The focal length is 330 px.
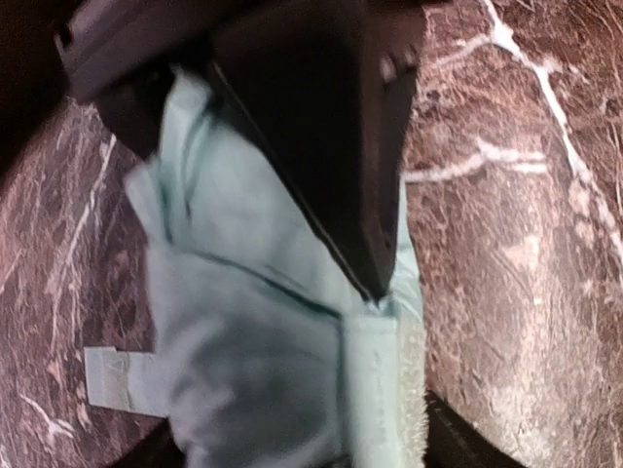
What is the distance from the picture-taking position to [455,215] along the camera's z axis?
111mm

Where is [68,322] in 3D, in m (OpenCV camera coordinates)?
(-0.134, 0.049, 0.154)

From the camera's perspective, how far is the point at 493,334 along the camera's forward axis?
0.322ft

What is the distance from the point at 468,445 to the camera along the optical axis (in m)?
0.08

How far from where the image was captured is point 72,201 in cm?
17.4

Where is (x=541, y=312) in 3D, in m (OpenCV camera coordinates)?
(0.083, 0.027, 0.094)

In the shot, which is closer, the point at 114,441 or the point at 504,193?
the point at 114,441

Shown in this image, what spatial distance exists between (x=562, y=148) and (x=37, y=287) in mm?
295

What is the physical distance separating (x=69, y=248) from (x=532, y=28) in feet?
0.92

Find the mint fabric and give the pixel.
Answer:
[243, 332]

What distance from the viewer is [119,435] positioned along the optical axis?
0.06 meters

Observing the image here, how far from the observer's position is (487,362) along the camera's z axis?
0.10 meters

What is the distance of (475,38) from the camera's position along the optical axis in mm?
124

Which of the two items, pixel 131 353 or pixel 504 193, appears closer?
pixel 504 193

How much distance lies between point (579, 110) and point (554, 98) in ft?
0.04

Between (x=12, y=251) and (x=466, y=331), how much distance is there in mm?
296

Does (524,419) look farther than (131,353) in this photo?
No

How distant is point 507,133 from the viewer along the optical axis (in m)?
0.11
